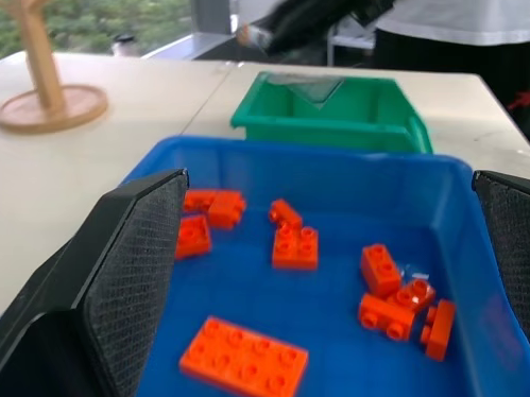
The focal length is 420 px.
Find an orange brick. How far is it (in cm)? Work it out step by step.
Location: (235, 359)
Opposite edges: (190, 343), (299, 383)
Size in pixels = √((299 - 190)² + (383 - 343)²) = 116 px
True size ≈ 6.1 cm
Depth = focal length × true size / size in pixels = 420 × 6.1 / 116 = 22.1 cm
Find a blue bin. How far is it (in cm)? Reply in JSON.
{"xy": [414, 205], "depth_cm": 32.1}
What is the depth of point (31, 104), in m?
0.52
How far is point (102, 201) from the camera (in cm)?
7.5
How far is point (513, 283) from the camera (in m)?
0.08
